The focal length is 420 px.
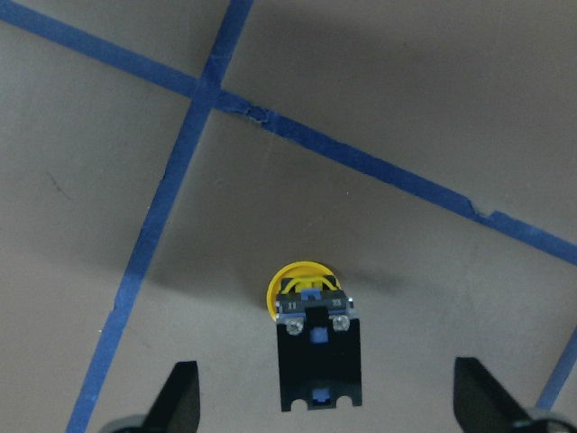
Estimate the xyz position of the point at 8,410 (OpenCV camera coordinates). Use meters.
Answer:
(-0.150, 0.103, 0.221)

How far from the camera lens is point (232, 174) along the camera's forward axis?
0.210m

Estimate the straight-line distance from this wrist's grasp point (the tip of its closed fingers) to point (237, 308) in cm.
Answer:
7.3

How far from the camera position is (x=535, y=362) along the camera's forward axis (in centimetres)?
23.3

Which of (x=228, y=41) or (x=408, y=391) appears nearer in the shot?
(x=228, y=41)

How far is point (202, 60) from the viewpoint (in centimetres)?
20.2

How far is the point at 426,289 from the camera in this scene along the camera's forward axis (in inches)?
8.81

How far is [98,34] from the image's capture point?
0.652ft

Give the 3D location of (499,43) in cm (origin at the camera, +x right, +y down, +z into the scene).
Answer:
(10.4, -8.7, 20.9)

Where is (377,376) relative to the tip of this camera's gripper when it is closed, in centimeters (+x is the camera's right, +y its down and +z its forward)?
(3.5, 2.9, 6.9)

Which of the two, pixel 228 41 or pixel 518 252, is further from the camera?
pixel 518 252

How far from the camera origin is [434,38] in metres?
0.207

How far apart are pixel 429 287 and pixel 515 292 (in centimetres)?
4.8

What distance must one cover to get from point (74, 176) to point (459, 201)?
196 millimetres

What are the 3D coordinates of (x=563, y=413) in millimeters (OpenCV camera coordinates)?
(156, 112, 238)

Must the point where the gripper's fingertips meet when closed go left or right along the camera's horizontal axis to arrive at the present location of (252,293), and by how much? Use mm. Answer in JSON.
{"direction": "left", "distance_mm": 32}

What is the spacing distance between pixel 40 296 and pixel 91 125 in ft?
0.299

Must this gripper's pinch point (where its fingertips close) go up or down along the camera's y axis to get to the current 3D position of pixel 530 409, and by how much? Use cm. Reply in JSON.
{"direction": "down", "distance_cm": 5.0}

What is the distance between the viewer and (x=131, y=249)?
0.699ft

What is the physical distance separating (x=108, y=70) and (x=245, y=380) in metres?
0.172

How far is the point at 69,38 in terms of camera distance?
198 mm

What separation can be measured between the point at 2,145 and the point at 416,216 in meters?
0.210

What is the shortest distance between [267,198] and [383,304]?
8.4cm

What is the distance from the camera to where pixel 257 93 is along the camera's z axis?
20.6 cm
